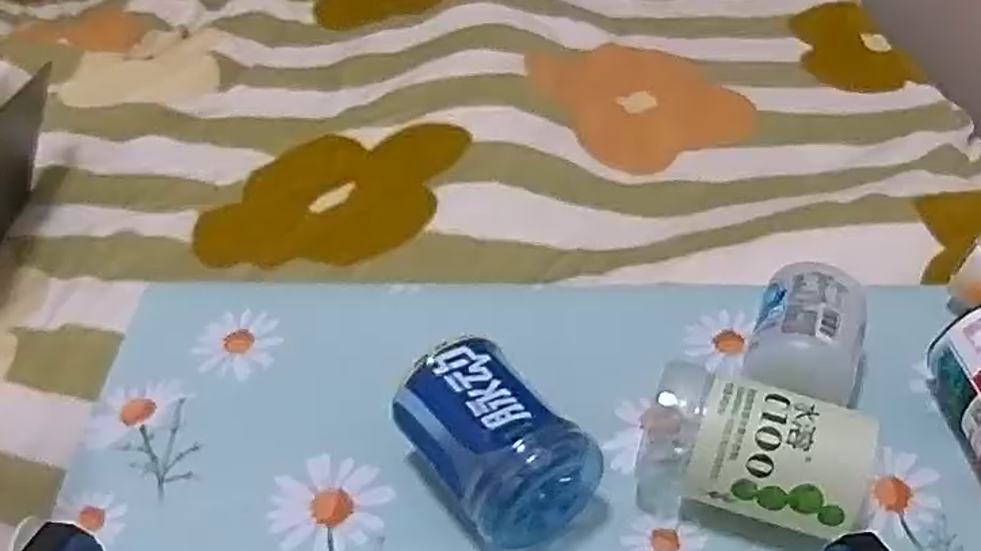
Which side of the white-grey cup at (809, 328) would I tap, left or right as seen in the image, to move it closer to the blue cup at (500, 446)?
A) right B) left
A
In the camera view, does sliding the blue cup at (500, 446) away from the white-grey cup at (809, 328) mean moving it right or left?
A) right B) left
B
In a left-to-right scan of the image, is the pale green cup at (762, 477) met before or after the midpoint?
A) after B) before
A
